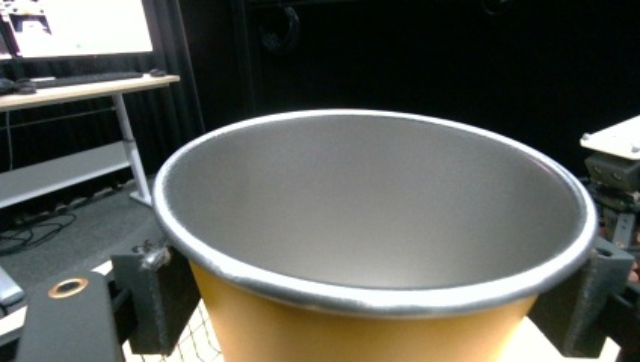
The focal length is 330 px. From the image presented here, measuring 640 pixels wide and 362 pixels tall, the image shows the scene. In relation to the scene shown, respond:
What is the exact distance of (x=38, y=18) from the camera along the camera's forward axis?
1472 millimetres

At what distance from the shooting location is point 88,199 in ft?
6.924

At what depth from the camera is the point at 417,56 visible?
3.894ft

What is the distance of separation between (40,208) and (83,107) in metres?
0.682

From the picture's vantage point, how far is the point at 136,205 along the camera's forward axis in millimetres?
2009

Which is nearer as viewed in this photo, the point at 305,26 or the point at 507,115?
the point at 507,115

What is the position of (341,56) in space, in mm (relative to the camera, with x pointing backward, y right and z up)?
(-1380, 92, 526)

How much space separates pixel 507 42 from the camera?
1.001 meters

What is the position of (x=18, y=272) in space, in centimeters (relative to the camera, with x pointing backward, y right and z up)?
(-148.1, -137.1, -41.5)

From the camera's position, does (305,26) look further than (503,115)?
Yes

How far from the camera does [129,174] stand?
2.318 metres

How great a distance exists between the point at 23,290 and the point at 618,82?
223.1 centimetres

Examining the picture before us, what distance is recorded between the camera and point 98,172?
1827 mm

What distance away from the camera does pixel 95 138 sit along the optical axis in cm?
191.8

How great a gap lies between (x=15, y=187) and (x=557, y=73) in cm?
225.6

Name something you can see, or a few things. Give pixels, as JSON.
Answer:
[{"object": "cup", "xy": [370, 227]}]

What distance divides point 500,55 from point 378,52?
438 millimetres

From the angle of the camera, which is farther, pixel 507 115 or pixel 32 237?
pixel 32 237
